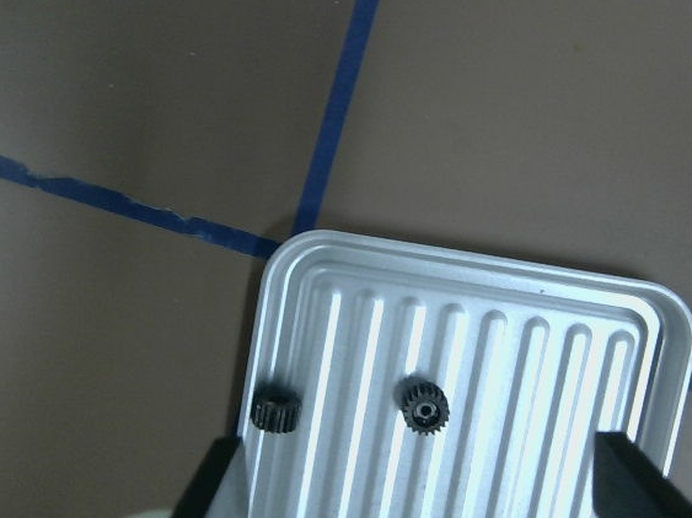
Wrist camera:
Query: How far must the arm move sideways so the gripper is aligned with the ribbed white tray near [556, 354]?
a) left 7cm b) right 7cm
Result: b
Query: Estimate the camera's range to the ribbed white tray near [556, 354].
a) 16cm b) 27cm
Result: b
